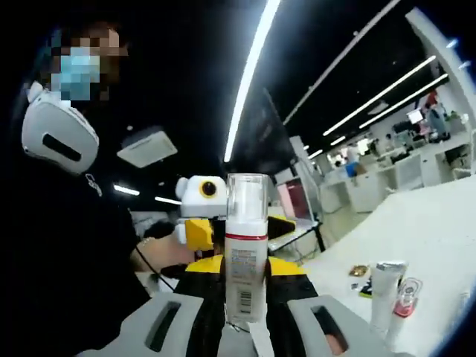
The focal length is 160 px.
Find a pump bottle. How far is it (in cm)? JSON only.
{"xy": [245, 249], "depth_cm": 9.7}
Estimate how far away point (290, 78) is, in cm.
238.3
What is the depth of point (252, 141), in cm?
97.5
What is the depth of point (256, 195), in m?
0.099
